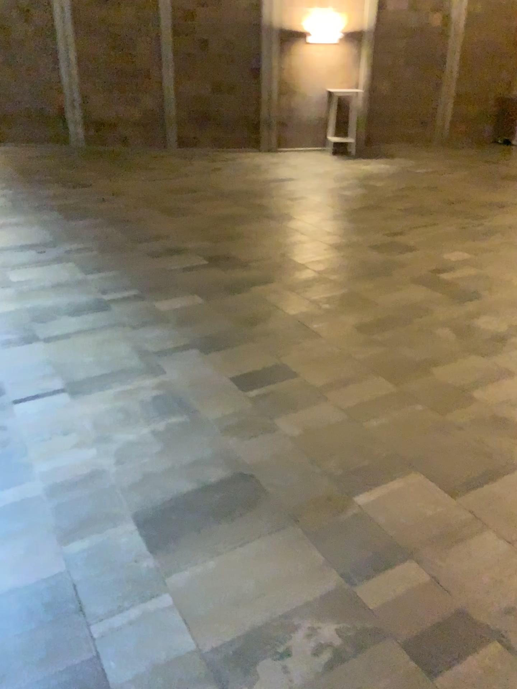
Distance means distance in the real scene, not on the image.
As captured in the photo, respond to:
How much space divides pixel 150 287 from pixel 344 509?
9.64 feet

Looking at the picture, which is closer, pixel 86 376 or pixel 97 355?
pixel 86 376

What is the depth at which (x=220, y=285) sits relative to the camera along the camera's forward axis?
4969mm

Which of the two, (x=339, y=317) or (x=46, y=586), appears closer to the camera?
(x=46, y=586)

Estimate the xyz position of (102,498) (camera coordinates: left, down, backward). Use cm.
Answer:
(70, 73, -259)

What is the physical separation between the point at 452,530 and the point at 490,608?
0.38m

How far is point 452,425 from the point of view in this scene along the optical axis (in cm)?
312

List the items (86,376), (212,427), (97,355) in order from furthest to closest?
(97,355) > (86,376) > (212,427)

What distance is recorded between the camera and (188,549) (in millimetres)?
2322

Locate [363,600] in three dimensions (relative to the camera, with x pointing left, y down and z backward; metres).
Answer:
(-0.39, 0.97, -2.11)

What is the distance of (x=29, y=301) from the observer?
4.59 metres

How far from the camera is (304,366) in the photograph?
12.2ft

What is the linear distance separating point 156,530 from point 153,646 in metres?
0.53

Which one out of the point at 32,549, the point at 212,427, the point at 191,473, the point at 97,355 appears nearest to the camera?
the point at 32,549

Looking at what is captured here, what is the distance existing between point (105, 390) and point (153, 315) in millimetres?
1099

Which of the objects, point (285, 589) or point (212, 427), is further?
point (212, 427)

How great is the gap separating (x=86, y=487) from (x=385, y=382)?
73.1 inches

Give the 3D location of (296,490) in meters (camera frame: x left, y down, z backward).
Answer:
(-0.18, 0.71, -2.65)

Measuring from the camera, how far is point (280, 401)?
334 centimetres

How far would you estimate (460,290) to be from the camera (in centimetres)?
492

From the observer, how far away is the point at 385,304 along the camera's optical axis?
4.65 m

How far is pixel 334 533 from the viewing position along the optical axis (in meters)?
2.41

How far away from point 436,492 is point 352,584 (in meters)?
0.69
